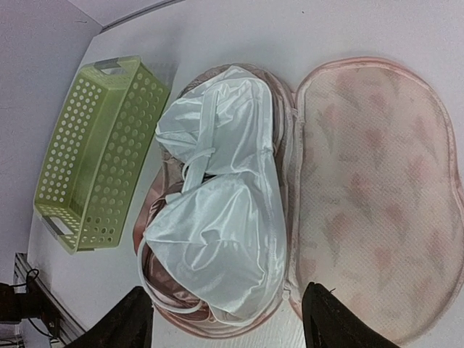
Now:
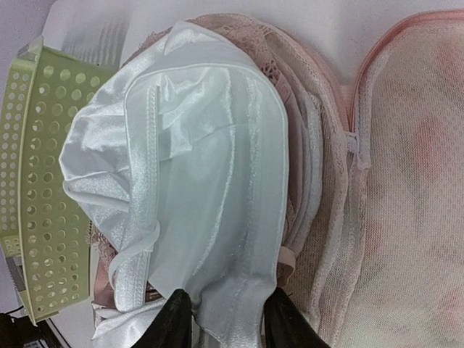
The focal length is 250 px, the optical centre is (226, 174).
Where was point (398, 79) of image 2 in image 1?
[317, 90]
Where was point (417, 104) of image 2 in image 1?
[325, 99]
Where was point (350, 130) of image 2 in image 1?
[294, 108]
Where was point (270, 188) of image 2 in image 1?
[263, 119]
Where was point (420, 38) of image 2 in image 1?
[329, 73]
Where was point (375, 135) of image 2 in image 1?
[307, 113]
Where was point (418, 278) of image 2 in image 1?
[335, 170]
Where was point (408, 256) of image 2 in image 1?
[328, 160]
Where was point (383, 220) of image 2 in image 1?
[313, 146]
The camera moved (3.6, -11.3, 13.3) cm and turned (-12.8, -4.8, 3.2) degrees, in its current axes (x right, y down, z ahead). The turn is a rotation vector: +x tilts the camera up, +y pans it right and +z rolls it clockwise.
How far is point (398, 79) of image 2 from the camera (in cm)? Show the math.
Same point in image 1: (317, 90)
Lens distortion: too large to triangulate
Depth: about 9.5 cm
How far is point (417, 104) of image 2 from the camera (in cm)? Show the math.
Same point in image 1: (325, 99)
Lens distortion: too large to triangulate
Depth: about 9.2 cm
